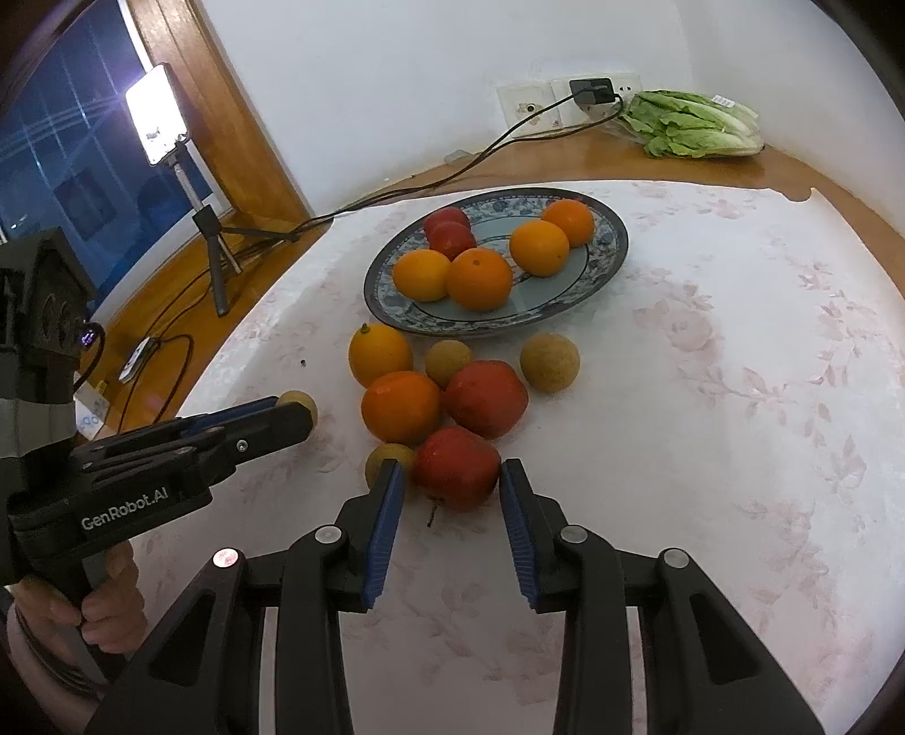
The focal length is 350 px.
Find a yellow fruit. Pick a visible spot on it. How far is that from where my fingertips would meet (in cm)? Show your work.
Where the fingertips would meet: pixel (456, 476), depth: about 12.9 cm
Yellow fruit: pixel (378, 350), depth: about 15.7 cm
Forward = object depth - fingertip depth = 15.7 - 12.9 = 2.8 cm
Right of the fingertips: about -3.5 cm
Down from the fingertips: about -5.0 cm
Distance = sqrt(forward^2 + right^2 + down^2) = sqrt(2.8^2 + (-3.5)^2 + (-5.0)^2) = 6.7 cm
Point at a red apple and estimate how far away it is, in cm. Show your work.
Location: (457, 465)
Edges: (421, 446), (493, 489)
Apparent size = sqrt((493 - 421)^2 + (489 - 446)^2) = 84 px
Actual size: about 2.9 cm
Depth = focal length * actual size / apparent size = 350 * 2.9 / 84 = 12.1 cm
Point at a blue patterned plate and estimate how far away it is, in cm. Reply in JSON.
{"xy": [495, 212], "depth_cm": 26.0}
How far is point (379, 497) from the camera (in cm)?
9.3
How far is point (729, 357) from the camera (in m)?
0.128
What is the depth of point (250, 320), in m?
0.301
